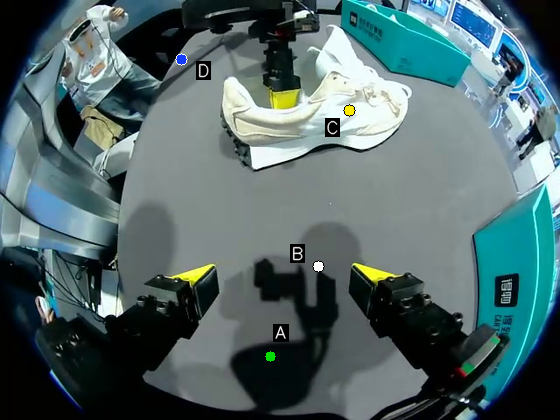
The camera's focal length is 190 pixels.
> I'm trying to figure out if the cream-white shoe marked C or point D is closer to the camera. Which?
the cream-white shoe marked C
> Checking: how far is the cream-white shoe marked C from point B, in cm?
18.4 centimeters
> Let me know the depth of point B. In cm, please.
20.3 centimeters
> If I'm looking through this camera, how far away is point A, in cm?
16.6 centimeters
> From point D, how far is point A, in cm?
80.8 centimeters
